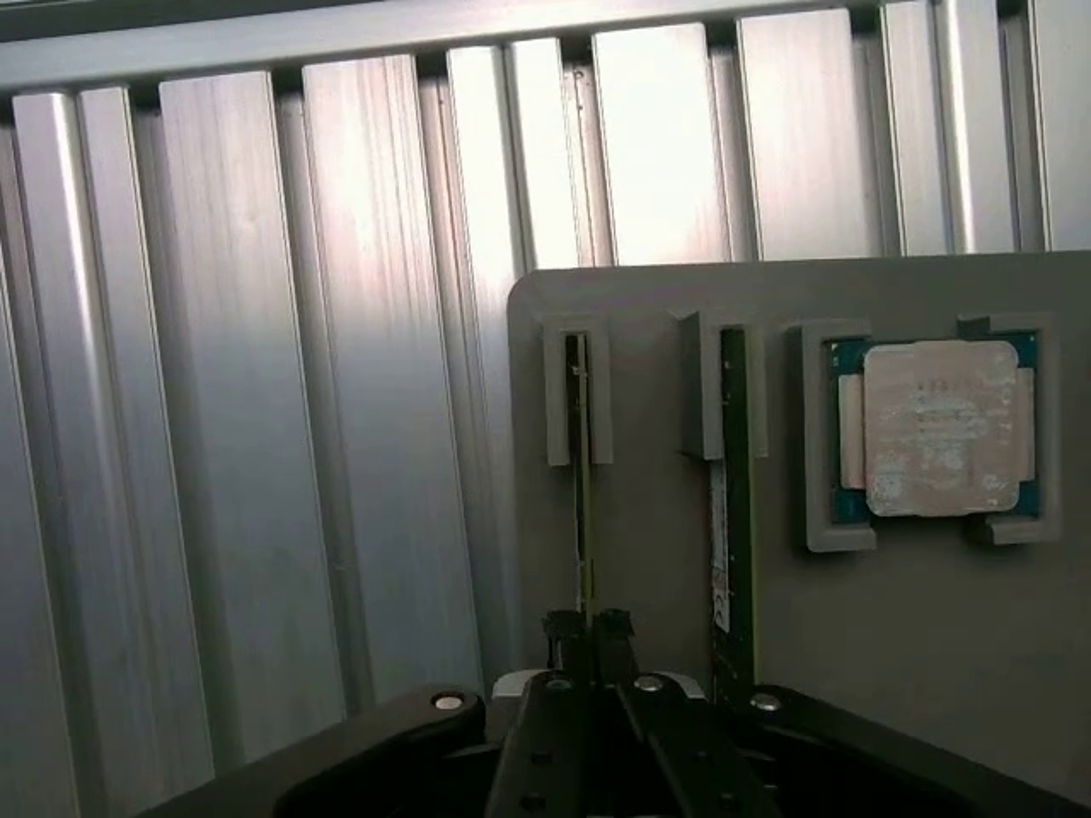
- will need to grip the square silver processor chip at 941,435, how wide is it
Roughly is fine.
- 4 centimetres, roughly.
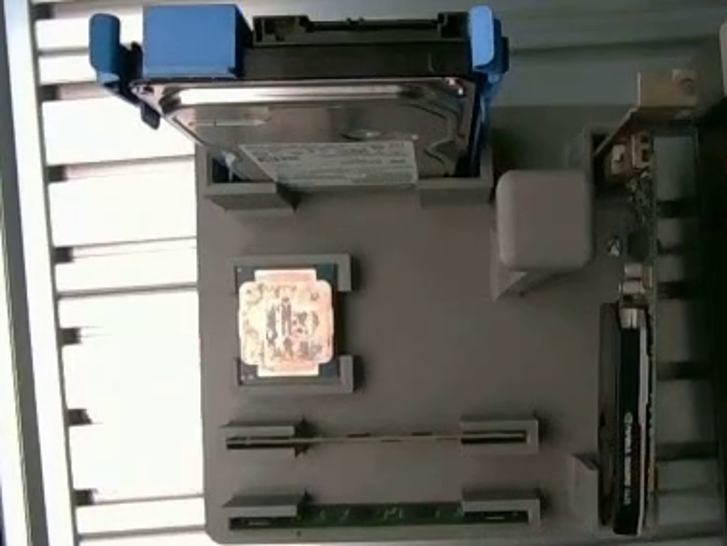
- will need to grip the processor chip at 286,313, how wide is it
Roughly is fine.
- 4 centimetres, roughly.
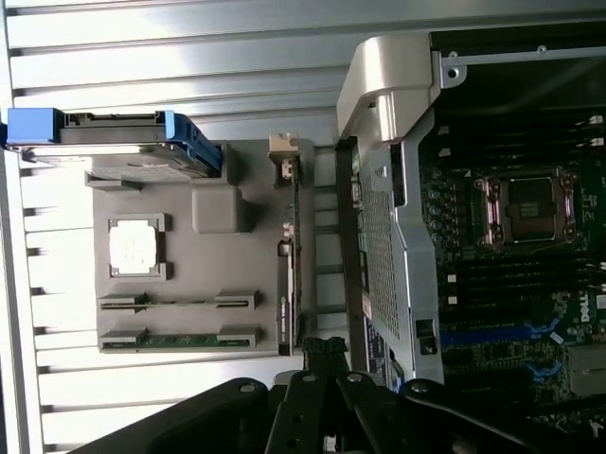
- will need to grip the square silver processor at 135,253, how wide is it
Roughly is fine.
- 5 centimetres, roughly.
